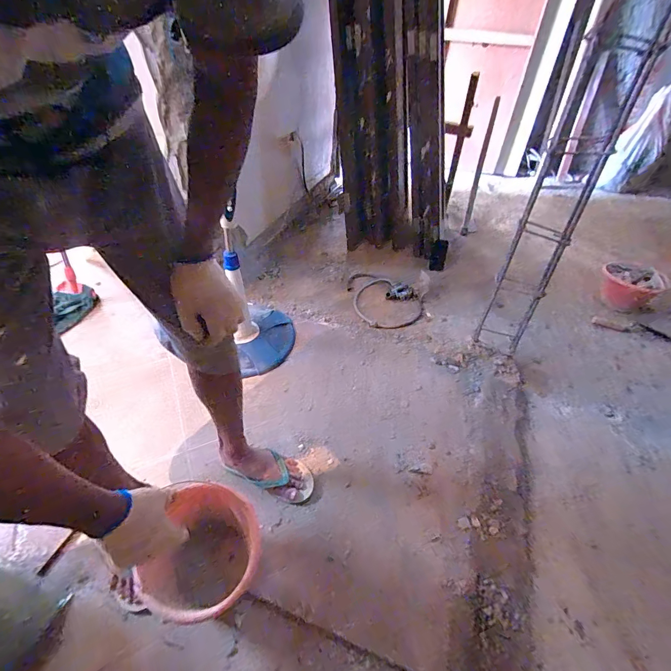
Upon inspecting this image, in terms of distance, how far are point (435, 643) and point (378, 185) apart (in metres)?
2.104

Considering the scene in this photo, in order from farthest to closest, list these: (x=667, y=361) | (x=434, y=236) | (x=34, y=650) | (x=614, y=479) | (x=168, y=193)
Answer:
(x=434, y=236) > (x=667, y=361) > (x=614, y=479) > (x=34, y=650) > (x=168, y=193)

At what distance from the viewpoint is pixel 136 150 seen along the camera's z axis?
0.527m

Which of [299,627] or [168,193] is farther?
[299,627]

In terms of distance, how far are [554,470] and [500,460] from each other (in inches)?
6.32

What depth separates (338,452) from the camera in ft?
3.547

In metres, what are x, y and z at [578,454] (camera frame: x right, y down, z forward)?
(0.771, 0.378, 1.130)

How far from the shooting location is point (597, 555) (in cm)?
92.0

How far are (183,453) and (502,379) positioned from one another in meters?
1.084

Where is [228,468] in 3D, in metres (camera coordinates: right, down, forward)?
(-0.298, 0.372, 0.994)

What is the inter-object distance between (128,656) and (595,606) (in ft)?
3.416

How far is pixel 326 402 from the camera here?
4.082 feet

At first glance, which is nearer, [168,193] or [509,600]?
[168,193]

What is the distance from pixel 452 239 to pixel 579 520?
1.903 metres

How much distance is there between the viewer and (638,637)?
0.789 m

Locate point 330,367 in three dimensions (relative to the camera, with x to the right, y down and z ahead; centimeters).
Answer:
(-2.1, 12.3, 138.1)

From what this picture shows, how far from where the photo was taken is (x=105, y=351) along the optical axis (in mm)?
1495

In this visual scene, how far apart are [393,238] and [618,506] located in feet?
5.317

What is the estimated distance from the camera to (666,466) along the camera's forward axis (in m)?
1.099

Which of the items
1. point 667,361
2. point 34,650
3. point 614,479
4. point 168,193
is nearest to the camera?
point 168,193

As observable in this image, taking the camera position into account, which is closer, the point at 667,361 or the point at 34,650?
the point at 34,650

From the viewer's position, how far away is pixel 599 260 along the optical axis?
2.250 m

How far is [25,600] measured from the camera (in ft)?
2.473
